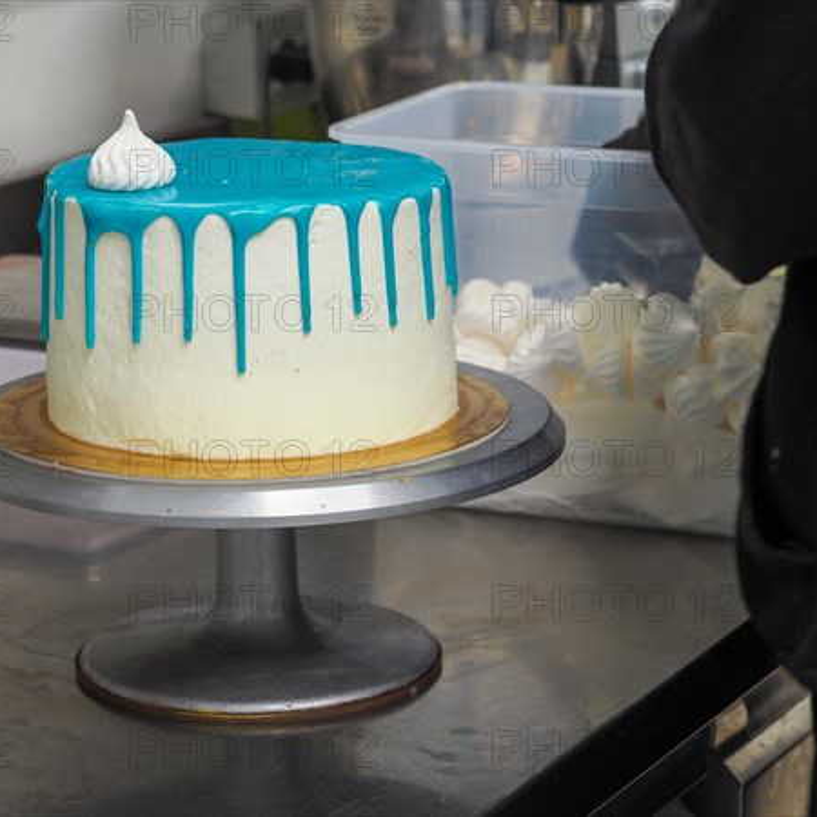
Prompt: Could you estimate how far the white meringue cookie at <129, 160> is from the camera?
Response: About 137 cm from the camera.

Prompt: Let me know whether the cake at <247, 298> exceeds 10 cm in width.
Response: yes

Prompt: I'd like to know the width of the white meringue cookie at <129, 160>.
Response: That'd be about 4 cm.

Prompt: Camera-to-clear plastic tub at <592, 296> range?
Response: Its depth is about 166 cm.

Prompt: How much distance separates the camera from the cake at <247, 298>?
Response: Somewhere near 134 cm.

